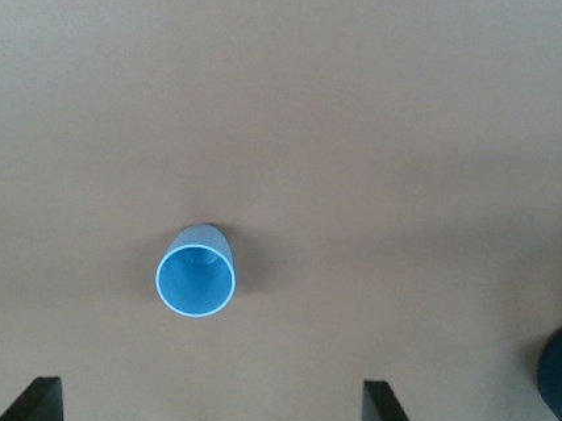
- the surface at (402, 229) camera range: 60.8 centimetres
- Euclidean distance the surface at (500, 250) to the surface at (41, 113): 55.6 centimetres
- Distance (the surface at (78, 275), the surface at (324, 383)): 34.3 centimetres
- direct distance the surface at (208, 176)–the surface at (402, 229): 23.5 centimetres
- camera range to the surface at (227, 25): 53.4 centimetres
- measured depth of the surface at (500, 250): 62.0 centimetres
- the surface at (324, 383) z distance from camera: 66.8 centimetres
